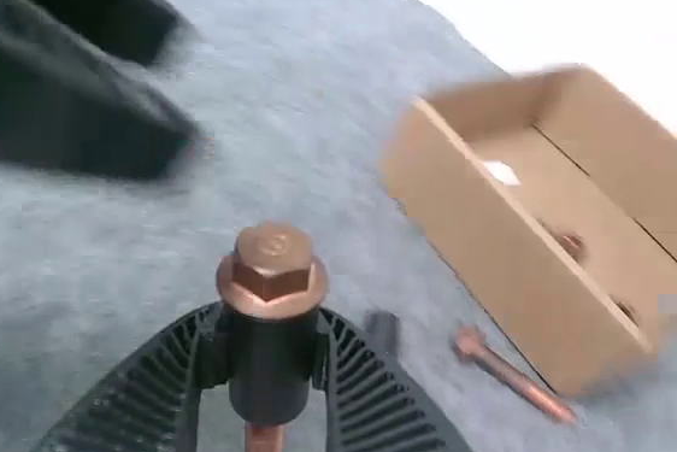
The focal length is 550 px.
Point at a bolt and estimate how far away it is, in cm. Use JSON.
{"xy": [469, 346], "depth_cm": 29.1}
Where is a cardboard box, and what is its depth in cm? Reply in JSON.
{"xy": [587, 163], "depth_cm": 43.7}
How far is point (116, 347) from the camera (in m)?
0.253
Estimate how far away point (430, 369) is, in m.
0.292
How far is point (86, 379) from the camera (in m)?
0.242
